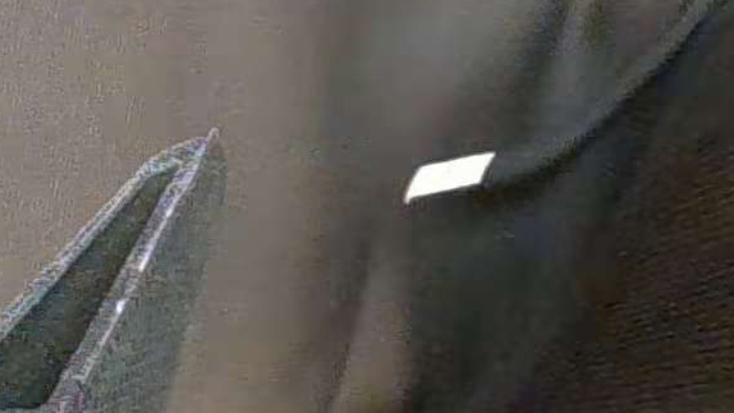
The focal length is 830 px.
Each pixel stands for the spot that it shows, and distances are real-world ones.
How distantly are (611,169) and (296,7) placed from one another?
101mm

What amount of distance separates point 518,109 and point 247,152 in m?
0.076

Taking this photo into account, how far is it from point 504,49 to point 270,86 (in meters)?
0.067

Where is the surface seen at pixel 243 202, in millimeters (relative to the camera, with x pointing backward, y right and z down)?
(-193, -28, -1)

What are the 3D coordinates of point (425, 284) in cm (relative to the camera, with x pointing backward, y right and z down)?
(-21.4, 1.5, 2.0)

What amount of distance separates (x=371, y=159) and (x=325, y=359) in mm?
50

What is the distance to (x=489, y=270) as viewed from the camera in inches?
8.65

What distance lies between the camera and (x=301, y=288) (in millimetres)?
201

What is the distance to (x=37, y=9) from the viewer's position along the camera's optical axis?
17.3 cm

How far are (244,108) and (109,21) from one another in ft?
0.111

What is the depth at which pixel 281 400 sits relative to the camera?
204 millimetres

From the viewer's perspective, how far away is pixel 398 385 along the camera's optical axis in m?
0.213

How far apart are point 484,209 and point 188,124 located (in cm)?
7.9

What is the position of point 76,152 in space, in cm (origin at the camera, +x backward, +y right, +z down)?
(-18.0, -6.0, -1.1)

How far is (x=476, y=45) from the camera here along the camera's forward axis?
218 mm

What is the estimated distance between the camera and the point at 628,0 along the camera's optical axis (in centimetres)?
24.1

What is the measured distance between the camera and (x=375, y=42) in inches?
8.11

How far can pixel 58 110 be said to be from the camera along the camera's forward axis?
0.582 feet
